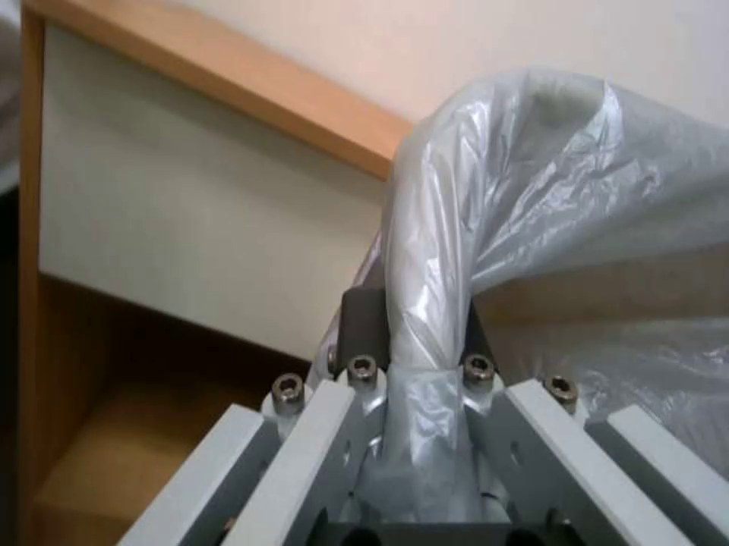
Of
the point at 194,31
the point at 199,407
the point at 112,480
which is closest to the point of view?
the point at 194,31

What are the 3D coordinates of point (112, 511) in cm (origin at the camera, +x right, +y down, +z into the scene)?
(-27.1, 19.2, 39.4)

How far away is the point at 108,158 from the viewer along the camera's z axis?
0.257 metres

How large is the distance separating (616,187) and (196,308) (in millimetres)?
291

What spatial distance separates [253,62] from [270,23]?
0.218 m

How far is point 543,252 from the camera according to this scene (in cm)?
14.1

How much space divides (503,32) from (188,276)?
516 mm

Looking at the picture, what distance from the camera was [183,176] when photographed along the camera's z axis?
0.265m

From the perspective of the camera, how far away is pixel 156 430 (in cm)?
47.5

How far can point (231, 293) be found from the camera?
0.991 feet

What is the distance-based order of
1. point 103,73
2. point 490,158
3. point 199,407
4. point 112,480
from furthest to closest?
point 199,407
point 112,480
point 103,73
point 490,158

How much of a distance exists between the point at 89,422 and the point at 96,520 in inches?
3.89

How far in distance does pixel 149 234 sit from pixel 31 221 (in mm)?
83

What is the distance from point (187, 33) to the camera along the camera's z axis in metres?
0.300

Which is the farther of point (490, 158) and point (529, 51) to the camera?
point (529, 51)

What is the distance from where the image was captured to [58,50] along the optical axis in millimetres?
231

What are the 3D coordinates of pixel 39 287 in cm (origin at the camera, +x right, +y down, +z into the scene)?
(-26.0, 0.9, 29.2)

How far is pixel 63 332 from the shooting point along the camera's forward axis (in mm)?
348

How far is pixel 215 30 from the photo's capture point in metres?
0.412

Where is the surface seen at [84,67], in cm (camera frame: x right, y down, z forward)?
(-18.0, -9.9, 23.5)

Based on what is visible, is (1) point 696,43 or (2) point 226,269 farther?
(1) point 696,43

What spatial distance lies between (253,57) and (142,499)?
0.382 m
